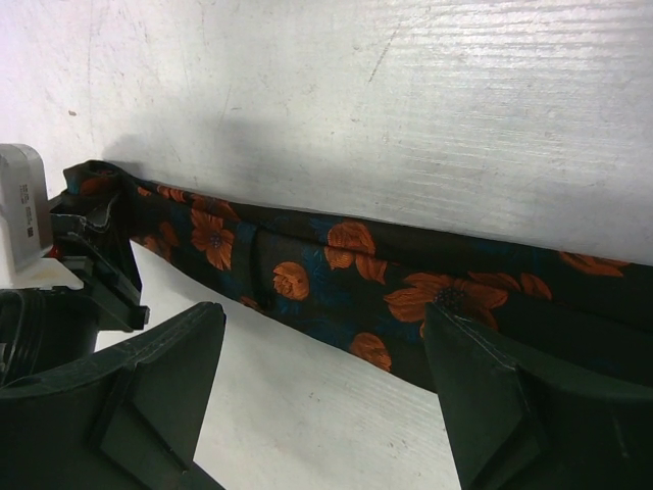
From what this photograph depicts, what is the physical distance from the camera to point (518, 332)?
5.36 inches

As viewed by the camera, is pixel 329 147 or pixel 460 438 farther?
pixel 329 147

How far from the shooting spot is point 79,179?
0.245 m

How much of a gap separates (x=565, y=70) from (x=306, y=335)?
0.550ft

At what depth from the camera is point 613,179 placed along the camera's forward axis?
0.111 m

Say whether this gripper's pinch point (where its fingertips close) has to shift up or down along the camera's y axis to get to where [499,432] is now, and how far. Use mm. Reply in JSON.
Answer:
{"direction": "down", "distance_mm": 23}

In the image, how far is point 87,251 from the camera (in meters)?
0.193

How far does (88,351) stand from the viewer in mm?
199

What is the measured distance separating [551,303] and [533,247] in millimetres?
19

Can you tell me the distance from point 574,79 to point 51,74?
34.4 centimetres

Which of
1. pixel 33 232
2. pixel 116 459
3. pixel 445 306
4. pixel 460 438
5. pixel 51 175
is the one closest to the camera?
pixel 116 459

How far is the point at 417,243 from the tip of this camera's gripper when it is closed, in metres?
0.043

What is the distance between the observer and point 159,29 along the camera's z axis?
0.207m

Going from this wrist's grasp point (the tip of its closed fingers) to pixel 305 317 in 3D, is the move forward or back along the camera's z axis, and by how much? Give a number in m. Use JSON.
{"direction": "forward", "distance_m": 0.052}

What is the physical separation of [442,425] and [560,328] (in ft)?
0.272

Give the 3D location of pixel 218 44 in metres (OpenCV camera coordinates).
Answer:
(-0.049, -0.092, 0.185)

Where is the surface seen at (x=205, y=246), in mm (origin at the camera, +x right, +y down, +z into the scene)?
(-68, 2, 232)

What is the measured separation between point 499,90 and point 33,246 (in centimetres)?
18.3

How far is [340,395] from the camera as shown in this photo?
0.730 feet

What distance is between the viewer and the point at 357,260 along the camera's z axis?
16.9 cm

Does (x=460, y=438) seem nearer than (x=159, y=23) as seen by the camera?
Yes

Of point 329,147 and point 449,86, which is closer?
point 449,86

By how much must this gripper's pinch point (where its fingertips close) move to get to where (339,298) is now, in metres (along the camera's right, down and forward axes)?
(0.010, 0.006, 0.032)

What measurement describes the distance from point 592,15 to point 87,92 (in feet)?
0.970

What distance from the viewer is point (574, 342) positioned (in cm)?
12.6

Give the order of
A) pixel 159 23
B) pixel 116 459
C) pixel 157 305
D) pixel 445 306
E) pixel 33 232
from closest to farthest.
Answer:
pixel 116 459
pixel 445 306
pixel 33 232
pixel 159 23
pixel 157 305

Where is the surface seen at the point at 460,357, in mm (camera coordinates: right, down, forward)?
(38, 32, 112)
